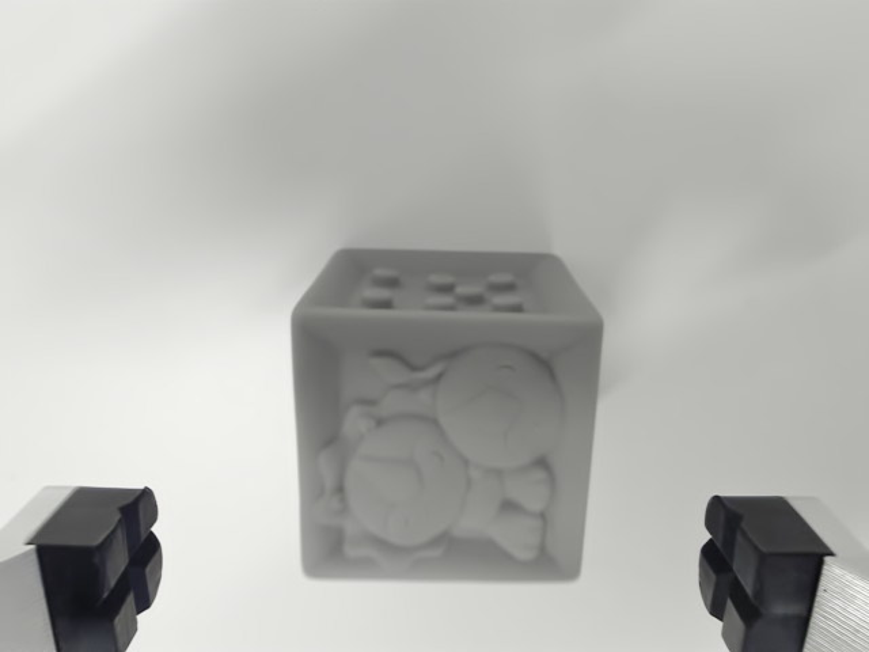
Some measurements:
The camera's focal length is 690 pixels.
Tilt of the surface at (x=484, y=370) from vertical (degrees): 86
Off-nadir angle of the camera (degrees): 18
